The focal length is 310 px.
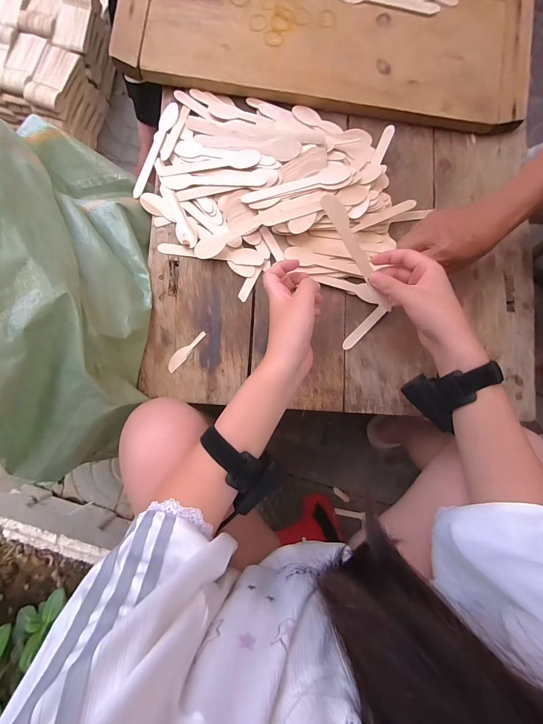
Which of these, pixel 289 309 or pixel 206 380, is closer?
pixel 289 309

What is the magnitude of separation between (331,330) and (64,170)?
0.45 meters

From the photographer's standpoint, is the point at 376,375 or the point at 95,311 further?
the point at 376,375

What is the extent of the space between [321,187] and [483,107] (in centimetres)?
31.1

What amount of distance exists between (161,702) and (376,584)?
0.486 feet

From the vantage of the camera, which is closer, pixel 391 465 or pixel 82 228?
pixel 82 228

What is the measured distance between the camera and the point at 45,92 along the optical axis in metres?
0.74

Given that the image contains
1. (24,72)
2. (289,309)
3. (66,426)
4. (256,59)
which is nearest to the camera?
(289,309)

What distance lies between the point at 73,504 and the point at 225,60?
37.71 inches

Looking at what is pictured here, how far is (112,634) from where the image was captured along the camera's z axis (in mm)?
175

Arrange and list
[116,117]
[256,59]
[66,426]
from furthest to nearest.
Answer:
[116,117] > [256,59] > [66,426]

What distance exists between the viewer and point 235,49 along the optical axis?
46.4 centimetres

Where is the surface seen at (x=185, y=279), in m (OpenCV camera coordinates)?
(-0.129, -0.124, 0.461)

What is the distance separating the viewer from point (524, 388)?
1.502ft

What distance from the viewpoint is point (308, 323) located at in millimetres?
309

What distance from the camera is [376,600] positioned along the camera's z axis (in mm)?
201

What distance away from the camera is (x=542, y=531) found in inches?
10.95

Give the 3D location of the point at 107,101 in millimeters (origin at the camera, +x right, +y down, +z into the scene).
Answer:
(-479, -762, 902)

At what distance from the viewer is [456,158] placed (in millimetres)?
500

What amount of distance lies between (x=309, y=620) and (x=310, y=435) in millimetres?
610

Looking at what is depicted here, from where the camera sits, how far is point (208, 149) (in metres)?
0.46

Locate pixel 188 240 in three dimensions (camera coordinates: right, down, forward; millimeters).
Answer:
(-121, -177, 449)

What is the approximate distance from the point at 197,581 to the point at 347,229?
0.37m
